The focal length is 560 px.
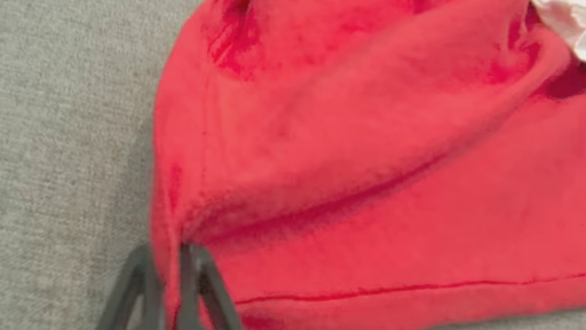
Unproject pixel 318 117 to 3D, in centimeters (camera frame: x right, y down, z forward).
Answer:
(0.6, -1.2, 15.3)

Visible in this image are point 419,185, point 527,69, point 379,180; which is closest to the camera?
point 379,180

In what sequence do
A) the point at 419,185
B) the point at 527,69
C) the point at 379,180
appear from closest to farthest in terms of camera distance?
the point at 379,180
the point at 419,185
the point at 527,69

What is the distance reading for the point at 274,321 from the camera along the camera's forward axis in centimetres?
12.8

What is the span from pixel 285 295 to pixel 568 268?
10.0 centimetres

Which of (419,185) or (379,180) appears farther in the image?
(419,185)

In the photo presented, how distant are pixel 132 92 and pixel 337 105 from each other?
0.060m

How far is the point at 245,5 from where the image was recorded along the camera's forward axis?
0.627 feet

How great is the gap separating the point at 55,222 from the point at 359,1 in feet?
0.399

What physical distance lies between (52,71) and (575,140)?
0.190 meters

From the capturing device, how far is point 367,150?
15.4 centimetres

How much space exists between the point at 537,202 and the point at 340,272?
8.9 centimetres

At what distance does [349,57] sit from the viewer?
0.174 metres

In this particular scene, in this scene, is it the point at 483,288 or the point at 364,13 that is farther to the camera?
the point at 364,13

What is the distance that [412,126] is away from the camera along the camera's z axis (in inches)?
6.63

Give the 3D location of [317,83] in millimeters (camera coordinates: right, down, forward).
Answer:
(6, -22, 162)

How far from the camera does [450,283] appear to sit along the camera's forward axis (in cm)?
16.3

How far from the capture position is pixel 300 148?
0.143 meters

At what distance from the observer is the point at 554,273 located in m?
0.186

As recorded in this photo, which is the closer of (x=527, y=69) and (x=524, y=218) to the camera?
(x=524, y=218)

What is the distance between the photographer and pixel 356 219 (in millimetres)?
160

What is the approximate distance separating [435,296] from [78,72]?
11.8cm

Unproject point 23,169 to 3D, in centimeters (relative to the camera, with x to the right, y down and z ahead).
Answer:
(-6.6, 0.0, 12.9)
